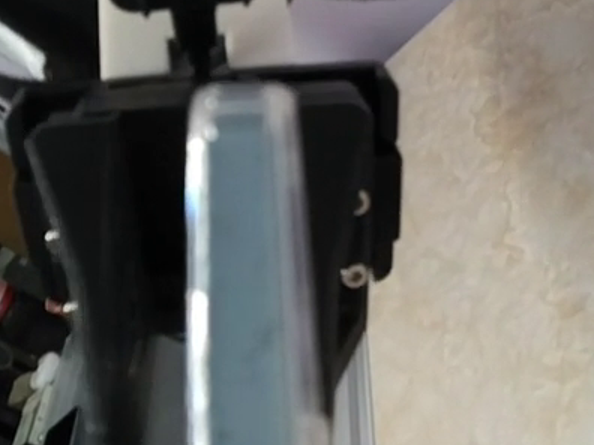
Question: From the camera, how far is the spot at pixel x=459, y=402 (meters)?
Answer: 0.410 m

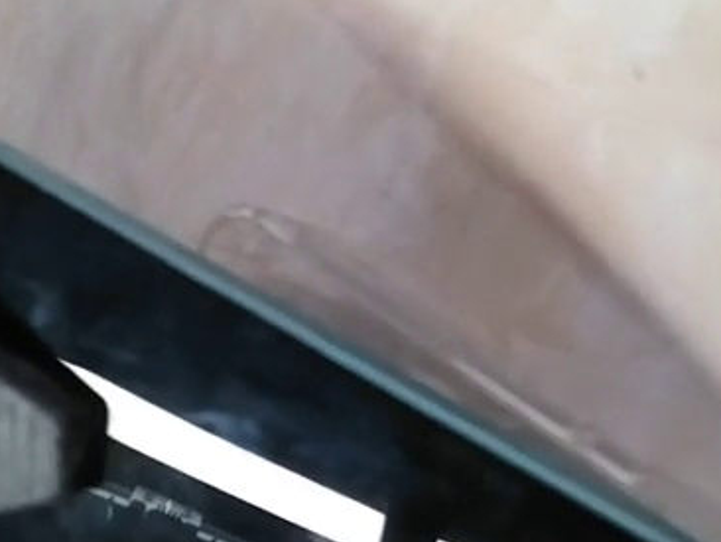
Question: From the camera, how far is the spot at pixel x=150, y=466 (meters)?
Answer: 0.148 m

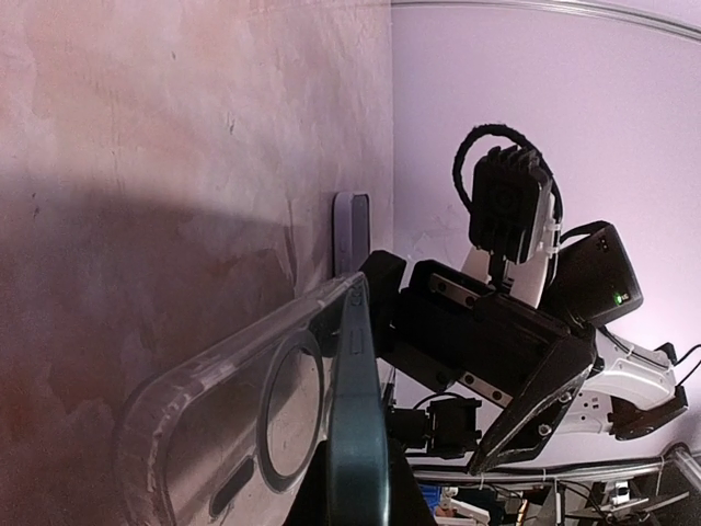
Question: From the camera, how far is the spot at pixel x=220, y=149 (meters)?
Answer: 0.115 m

